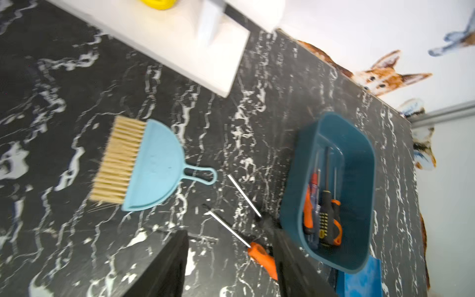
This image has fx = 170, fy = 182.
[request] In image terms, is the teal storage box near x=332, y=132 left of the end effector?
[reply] no
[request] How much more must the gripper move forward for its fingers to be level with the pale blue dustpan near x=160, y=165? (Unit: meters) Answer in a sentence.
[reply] Only counting the approach direction, the pale blue dustpan near x=160, y=165 is forward of the fingertip plane by 0.142 meters.
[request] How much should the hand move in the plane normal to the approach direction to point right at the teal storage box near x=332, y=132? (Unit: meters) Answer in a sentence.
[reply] To center the teal storage box near x=332, y=132 on the tool axis, the gripper moves 0.218 meters right and 0.052 meters down.
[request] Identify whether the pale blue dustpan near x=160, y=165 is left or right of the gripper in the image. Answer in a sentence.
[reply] Relative to my fingers, the pale blue dustpan near x=160, y=165 is on my left.
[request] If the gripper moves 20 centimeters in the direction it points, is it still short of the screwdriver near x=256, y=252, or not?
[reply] no
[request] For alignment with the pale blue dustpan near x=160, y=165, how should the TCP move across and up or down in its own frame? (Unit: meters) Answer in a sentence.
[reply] To center the pale blue dustpan near x=160, y=165 on the tool axis, the gripper moves 0.104 meters left and 0.046 meters down.
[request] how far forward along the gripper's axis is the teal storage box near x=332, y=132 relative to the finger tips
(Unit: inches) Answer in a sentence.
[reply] Counting only the direction the gripper points, the teal storage box near x=332, y=132 is ahead of the jaw tips by 10.7 inches.
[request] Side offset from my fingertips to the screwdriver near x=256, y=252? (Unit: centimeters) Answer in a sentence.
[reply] In the left-right direction, the screwdriver near x=256, y=252 is displaced from the claw by 3.8 centimeters right.
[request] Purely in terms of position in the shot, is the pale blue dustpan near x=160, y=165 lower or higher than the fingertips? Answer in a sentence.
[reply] The pale blue dustpan near x=160, y=165 is higher in the shot.
